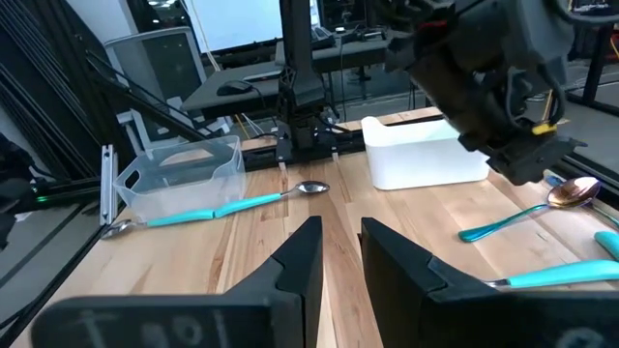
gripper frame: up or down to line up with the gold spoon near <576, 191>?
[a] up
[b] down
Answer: b
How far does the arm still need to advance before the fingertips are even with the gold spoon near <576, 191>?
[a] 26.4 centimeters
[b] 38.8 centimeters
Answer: a
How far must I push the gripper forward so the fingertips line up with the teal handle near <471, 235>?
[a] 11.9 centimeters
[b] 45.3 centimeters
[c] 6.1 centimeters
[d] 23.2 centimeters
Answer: d
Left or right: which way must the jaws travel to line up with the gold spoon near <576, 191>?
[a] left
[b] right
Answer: b
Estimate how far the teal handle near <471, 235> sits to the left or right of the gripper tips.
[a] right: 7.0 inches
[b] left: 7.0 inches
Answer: a
